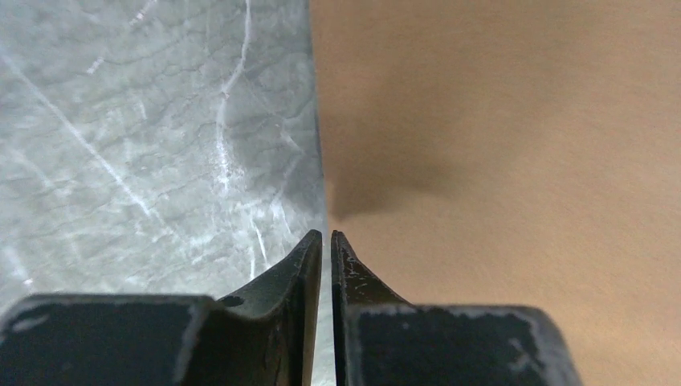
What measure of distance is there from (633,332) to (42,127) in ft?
1.133

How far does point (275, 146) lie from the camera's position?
0.137 metres

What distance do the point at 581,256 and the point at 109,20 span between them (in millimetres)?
231

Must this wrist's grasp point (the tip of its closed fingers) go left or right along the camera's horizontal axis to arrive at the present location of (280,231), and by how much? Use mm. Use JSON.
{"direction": "left", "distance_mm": 22}

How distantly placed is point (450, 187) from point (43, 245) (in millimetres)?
175

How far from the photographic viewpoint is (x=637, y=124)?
5.43 inches

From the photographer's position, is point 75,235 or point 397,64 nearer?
point 397,64

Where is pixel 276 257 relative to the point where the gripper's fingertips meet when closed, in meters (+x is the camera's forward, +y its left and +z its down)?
(0.022, 0.025, 0.013)

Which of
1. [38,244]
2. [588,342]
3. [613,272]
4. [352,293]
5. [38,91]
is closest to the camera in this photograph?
[352,293]

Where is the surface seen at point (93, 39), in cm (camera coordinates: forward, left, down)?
(10.6, 7.6, -4.9)

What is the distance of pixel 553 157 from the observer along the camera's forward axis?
144mm

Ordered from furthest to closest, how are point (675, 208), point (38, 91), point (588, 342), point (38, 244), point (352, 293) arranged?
1. point (588, 342)
2. point (675, 208)
3. point (38, 244)
4. point (38, 91)
5. point (352, 293)

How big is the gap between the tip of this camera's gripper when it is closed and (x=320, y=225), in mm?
15

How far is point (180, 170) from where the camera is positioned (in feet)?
0.448

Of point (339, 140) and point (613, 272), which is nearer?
point (339, 140)

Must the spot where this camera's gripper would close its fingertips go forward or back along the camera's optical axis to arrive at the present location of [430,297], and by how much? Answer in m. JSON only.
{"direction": "forward", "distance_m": 0.041}

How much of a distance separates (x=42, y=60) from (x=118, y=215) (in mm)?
62

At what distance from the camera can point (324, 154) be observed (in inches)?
5.61

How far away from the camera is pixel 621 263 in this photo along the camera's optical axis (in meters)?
0.192

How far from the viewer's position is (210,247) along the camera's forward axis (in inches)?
6.34

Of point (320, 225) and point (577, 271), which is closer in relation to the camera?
point (320, 225)

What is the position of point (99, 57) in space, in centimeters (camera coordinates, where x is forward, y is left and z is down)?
(11.0, 7.7, -4.4)

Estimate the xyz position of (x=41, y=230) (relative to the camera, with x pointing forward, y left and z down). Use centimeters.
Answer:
(14.1, 12.3, 1.4)

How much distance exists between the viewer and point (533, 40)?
0.379 feet

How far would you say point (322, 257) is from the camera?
0.354 ft

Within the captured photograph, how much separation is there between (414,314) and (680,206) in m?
0.209

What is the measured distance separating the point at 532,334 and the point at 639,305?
25.9 cm
